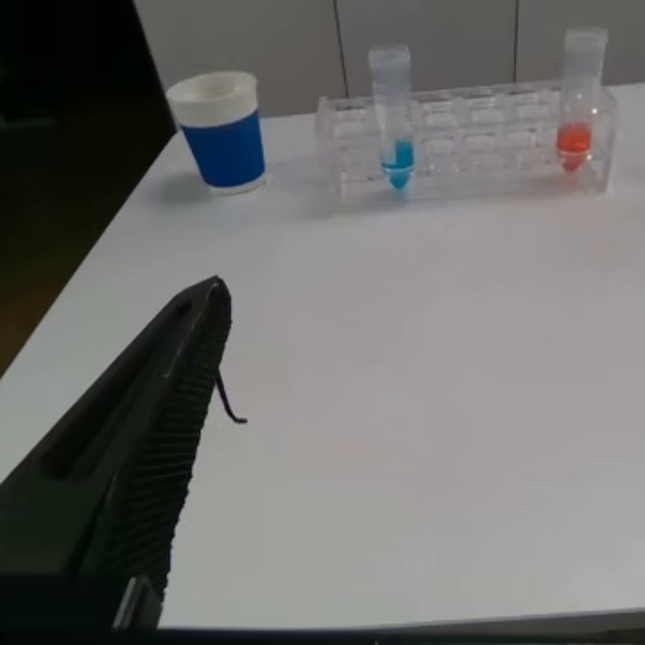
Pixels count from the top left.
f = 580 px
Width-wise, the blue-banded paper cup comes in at 2.5 in.
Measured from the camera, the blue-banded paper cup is 18.8 in away.
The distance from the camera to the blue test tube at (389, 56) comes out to 17.2 in.
